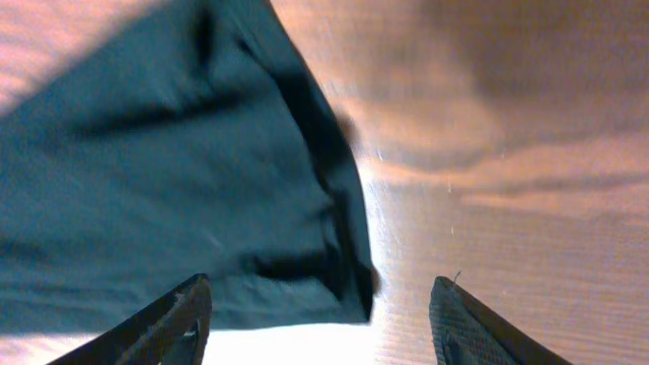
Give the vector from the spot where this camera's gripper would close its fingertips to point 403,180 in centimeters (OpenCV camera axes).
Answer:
(4.3, -3.5, 7.8)

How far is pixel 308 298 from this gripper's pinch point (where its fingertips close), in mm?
114

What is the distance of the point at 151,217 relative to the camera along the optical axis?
20.4 centimetres

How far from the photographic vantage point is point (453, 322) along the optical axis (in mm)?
78

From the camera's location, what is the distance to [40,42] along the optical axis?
186 millimetres

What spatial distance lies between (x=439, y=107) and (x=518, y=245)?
8.5cm

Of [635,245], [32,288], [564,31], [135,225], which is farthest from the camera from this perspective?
[32,288]

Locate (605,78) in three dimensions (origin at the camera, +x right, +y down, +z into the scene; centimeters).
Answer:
(12.6, -4.5, 14.4)

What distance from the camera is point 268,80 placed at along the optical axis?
0.168 m

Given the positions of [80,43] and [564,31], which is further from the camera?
[80,43]

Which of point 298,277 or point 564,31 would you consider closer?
point 564,31

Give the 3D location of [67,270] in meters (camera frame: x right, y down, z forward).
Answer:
(-0.180, 0.063, 0.231)

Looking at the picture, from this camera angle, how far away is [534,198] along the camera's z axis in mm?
164

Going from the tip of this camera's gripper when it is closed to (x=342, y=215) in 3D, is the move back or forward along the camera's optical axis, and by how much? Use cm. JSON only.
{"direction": "forward", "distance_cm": 8.8}

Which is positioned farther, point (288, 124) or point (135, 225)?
point (135, 225)

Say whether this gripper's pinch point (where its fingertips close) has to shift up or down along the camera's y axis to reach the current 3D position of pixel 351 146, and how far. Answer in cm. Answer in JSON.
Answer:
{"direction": "up", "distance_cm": 5.3}

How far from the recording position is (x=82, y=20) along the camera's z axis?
17.8 centimetres

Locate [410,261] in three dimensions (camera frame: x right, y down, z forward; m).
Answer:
(0.050, 0.045, 0.185)

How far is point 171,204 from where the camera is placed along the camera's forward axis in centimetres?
19.8

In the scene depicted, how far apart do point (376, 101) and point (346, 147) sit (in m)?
0.028

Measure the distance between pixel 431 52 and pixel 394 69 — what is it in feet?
0.059

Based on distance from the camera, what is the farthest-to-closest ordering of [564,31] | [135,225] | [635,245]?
[135,225] → [635,245] → [564,31]

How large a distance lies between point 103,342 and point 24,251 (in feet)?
0.783

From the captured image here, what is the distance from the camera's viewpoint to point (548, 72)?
0.147m

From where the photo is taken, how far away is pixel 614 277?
0.552 ft

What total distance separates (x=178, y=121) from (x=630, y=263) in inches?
9.74

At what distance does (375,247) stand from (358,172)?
45 millimetres
